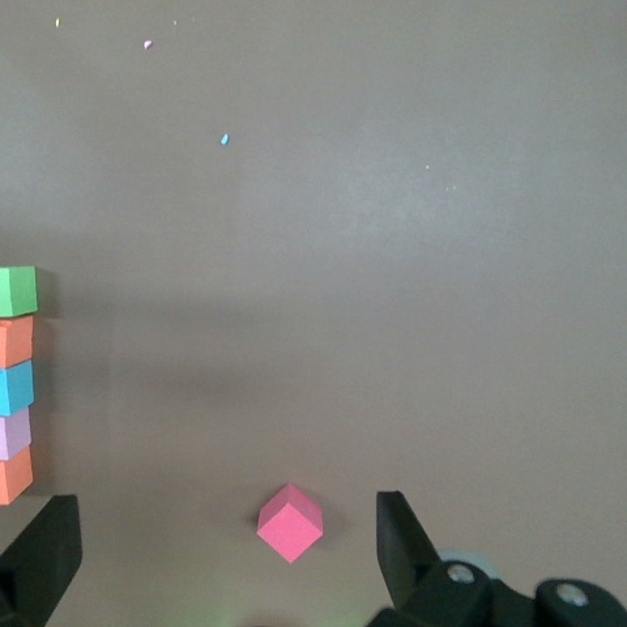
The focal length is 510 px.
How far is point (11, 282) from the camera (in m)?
0.62
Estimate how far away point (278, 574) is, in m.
0.71
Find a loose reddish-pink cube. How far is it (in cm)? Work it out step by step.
Pixel: (290, 523)
Edge pixels: (268, 500), (312, 544)
Size in pixels = sqrt((312 - 268)^2 + (544 - 500)^2) = 62 px
True size: about 7.7 cm
Distance = focal length * true size / size in pixels = 510 * 7.7 / 62 = 63.3 cm
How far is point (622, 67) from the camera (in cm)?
57.4
